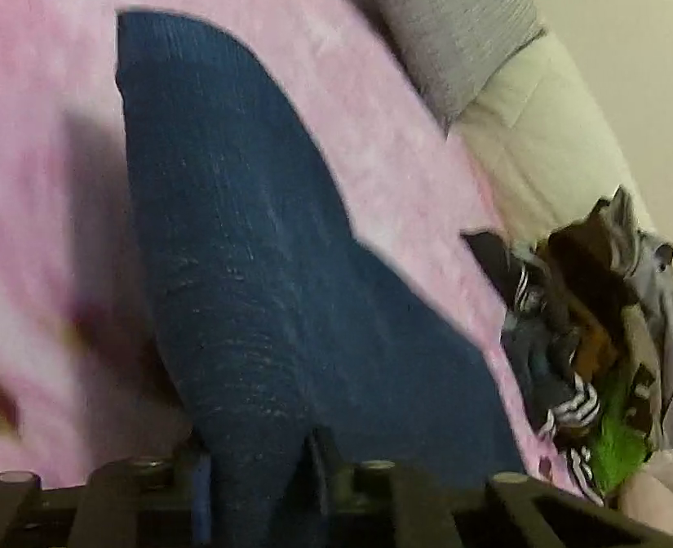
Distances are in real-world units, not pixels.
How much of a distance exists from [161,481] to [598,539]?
7.2 centimetres

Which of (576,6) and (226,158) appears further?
(576,6)

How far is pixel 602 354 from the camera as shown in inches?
26.52

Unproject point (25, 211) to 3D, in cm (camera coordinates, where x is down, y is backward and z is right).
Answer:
(-2.2, -18.3, -10.4)

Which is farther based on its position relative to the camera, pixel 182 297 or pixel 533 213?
pixel 533 213

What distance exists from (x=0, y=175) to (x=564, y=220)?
1.002 meters

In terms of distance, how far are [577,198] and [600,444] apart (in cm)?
50.1

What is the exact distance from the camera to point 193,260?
0.150 meters

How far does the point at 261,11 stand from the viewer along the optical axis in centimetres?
51.9

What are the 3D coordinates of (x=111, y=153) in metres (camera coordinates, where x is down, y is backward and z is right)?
(-0.053, -0.245, -0.096)

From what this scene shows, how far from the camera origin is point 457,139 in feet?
3.519

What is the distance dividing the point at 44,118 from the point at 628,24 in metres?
1.367

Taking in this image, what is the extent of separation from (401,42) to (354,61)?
0.869 feet

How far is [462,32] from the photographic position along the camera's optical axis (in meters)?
0.932

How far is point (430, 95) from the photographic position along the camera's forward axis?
3.182 ft

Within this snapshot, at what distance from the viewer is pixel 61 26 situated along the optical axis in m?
0.257

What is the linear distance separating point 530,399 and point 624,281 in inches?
8.06

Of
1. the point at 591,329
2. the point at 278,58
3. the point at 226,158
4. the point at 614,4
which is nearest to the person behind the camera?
the point at 226,158

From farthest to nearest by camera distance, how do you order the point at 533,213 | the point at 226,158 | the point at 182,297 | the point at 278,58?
the point at 533,213
the point at 278,58
the point at 226,158
the point at 182,297

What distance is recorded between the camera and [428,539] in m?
0.075

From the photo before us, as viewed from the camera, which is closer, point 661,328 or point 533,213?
point 661,328

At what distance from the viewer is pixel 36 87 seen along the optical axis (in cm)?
22.2

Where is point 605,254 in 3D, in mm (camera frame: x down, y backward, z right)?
(-27, -745, 358)
